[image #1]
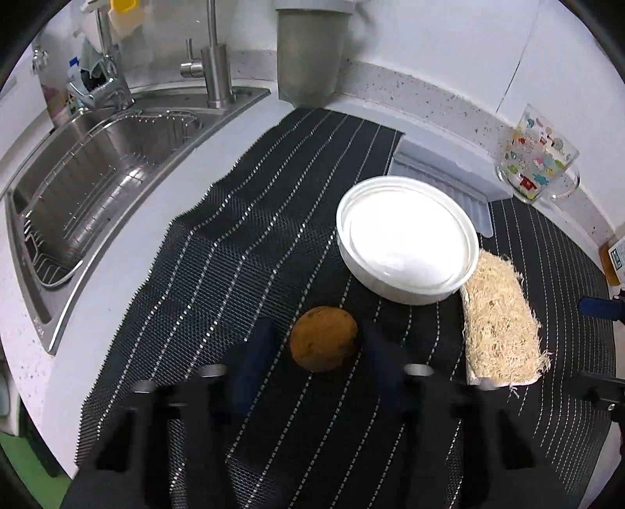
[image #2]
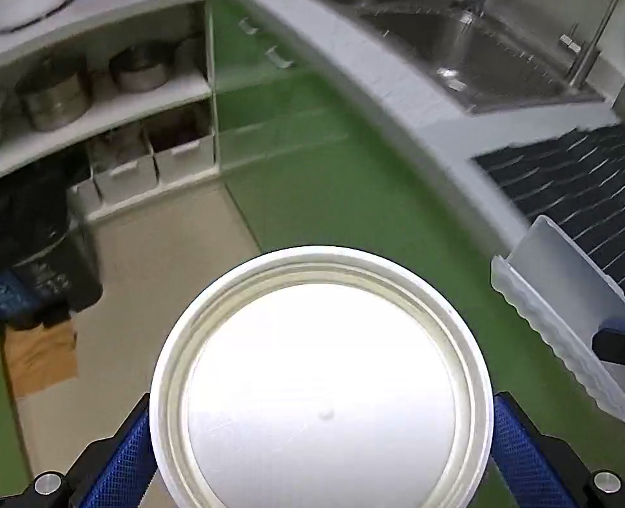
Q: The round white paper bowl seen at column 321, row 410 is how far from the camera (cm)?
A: 9.7
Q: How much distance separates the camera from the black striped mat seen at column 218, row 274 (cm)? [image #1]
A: 13.3
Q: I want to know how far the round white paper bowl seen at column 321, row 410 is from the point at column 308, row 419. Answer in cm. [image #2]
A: 0.4
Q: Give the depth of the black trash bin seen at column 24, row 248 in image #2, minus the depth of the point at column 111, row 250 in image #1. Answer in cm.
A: 66.5
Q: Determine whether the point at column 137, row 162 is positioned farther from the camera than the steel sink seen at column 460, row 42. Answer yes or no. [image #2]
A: yes
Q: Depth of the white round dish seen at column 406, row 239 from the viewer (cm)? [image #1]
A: 14.3
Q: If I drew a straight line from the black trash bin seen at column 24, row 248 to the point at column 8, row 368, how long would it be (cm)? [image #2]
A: 44.9
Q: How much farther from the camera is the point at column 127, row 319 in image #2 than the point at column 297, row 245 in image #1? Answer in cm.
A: 95.2
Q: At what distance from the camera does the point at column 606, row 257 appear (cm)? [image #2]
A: 30.3
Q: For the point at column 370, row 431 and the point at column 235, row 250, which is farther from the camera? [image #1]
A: point at column 235, row 250
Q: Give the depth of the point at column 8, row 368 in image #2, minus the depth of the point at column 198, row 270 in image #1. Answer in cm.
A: 80.0
